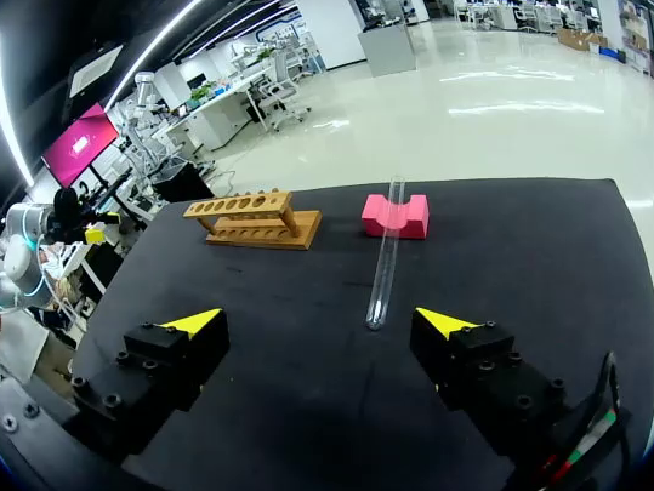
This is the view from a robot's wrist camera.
I wonder if the surface at (350,161) is further away from the camera than the test tube @ (385,256).
[A] No
[B] Yes
[B]
Which is the closer of the two, the surface at (408,113) or the surface at (278,87)?
[A] the surface at (408,113)
[B] the surface at (278,87)
[A]
Between the test tube @ (385,256) and the surface at (305,86), what's the distance?
[A] 4.83 m
[B] 8.87 m
[A]
I'd like the distance from the camera to the surface at (407,126).
[A] 1.00 m
[B] 2.00 m
[C] 0.50 m
[B]
So which is further, the surface at (305,86) or the surface at (211,156)?
[A] the surface at (305,86)
[B] the surface at (211,156)
[A]
Estimate the camera's range to the surface at (277,337).
[A] 0.30 m
[B] 0.20 m
[C] 0.09 m
[D] 0.14 m
[A]
Checking: how far is the surface at (211,156) from the surface at (408,113)?
[A] 0.66 m
[B] 1.37 m
[C] 2.83 m
[D] 5.88 m
[C]
